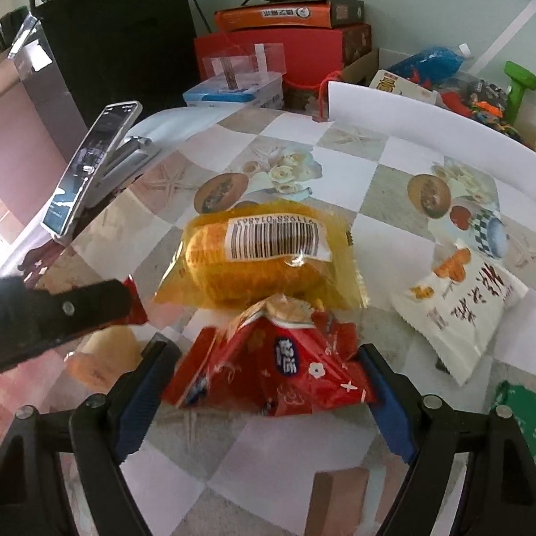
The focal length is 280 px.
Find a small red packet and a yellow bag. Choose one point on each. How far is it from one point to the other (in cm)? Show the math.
Small red packet: at (282, 357), depth ~ 9.7 cm
Yellow bag: at (235, 258), depth ~ 12.9 cm
Gap across the image ~ 4.2 cm
Depth gap = 12.9 - 9.7 = 3.2 cm
Distance = sqrt(gap across the image**2 + depth gap**2) = sqrt(4.2**2 + 3.2**2) = 5.3 cm
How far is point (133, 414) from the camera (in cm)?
7.1
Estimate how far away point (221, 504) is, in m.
0.098
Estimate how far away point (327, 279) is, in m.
0.123
